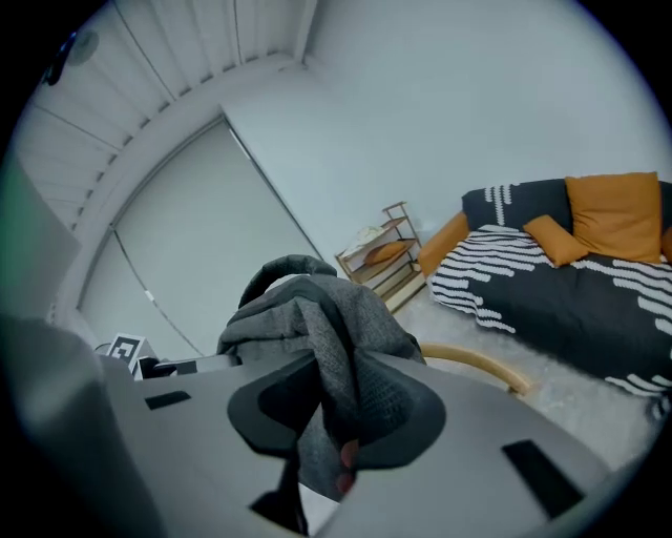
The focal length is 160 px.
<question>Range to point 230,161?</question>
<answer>About 143.8 cm.</answer>
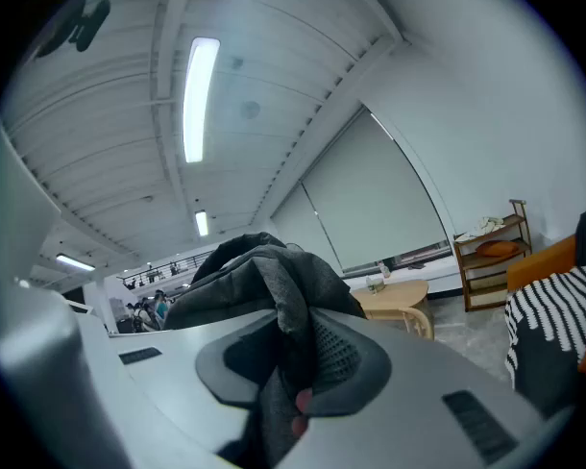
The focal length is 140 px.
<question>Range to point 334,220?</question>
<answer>About 298.4 cm.</answer>
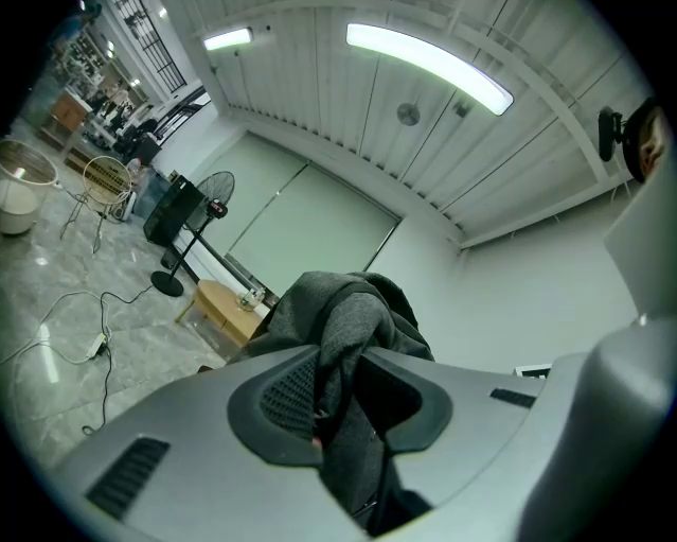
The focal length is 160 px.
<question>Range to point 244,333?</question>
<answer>About 133.2 cm.</answer>
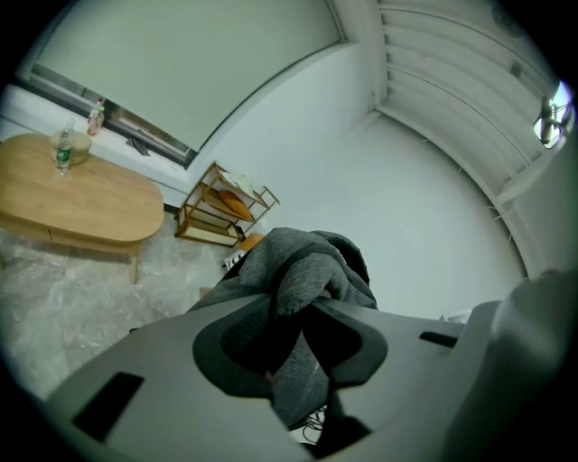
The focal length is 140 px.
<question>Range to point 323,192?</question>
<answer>About 207.1 cm.</answer>
